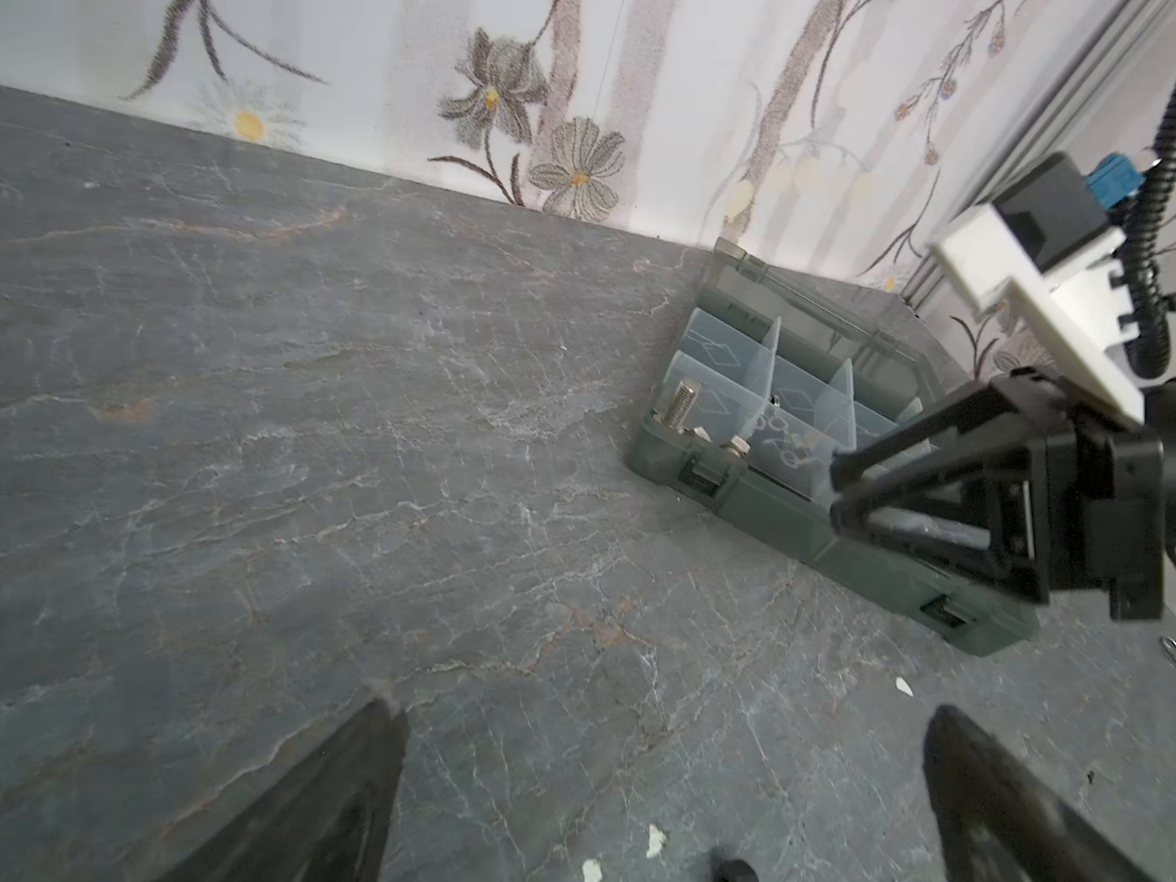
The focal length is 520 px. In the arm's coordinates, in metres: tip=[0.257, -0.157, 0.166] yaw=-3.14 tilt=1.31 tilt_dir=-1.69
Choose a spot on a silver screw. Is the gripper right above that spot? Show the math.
Silver screw: at (683, 396)
Going straight down, the gripper lands at: (486, 872)
Gap right in the picture ≈ 0.066 m
Gap up in the picture ≈ 0.234 m
Picture right, in the arm's axes = (cos(yaw), sin(yaw)) = (cos(-3.14), sin(-3.14)) = (-1.000, -0.002)
Picture up, in the arm's axes = (-sin(yaw), cos(yaw)) = (0.002, -1.000)
Move = gap right × picture right + gap up × picture up = 0.066 × (-1.000, -0.002) + 0.234 × (0.002, -1.000) = (-0.066, -0.234) m
New position = tip + move = (0.257, -0.157) + (-0.066, -0.234) = (0.191, -0.391) m
Distance to move = √((-0.066)² + (-0.234)²) = 0.243 m
Lined up (within 0.02 m)? 0.243 ≥ 0.02, so no
